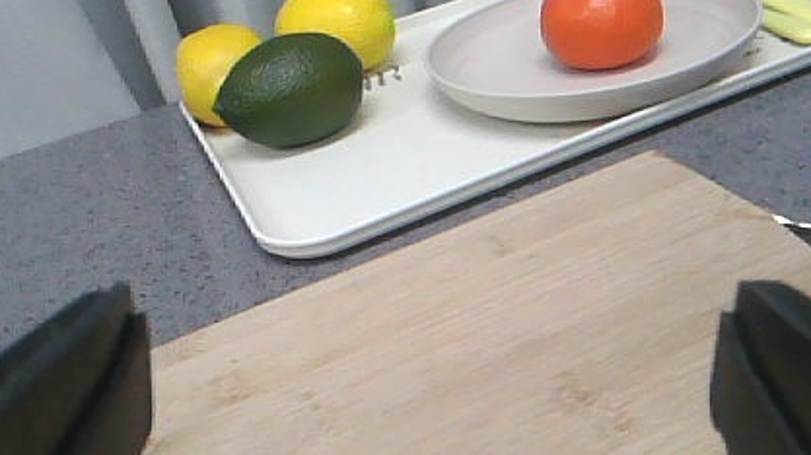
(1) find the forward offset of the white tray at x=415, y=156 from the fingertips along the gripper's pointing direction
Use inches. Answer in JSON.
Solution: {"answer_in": 15.5}
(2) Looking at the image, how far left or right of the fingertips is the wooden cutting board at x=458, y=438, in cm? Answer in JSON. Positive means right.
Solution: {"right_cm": 1.3}
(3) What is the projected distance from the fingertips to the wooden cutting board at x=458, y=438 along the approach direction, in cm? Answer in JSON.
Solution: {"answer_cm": 15.6}
